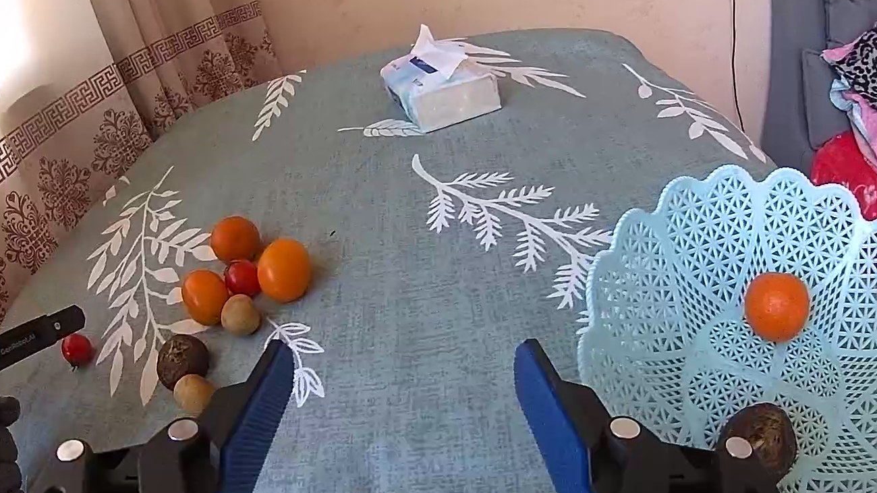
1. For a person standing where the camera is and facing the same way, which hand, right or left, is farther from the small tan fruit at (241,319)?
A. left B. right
B. right
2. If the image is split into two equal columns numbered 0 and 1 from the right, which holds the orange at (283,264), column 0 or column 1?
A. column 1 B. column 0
A. column 1
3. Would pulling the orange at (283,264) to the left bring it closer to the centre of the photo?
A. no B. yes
A. no
